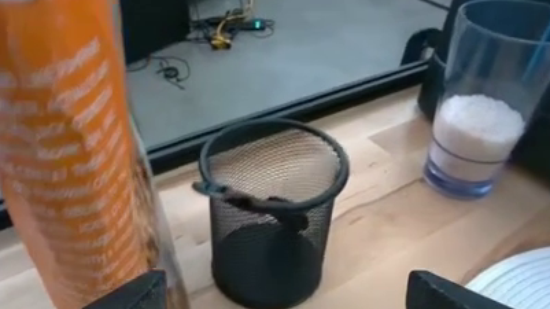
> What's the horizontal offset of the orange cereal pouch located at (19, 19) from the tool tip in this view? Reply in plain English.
For the fingers to line up with the orange cereal pouch located at (19, 19), the hand should shift 5.3 cm to the left.
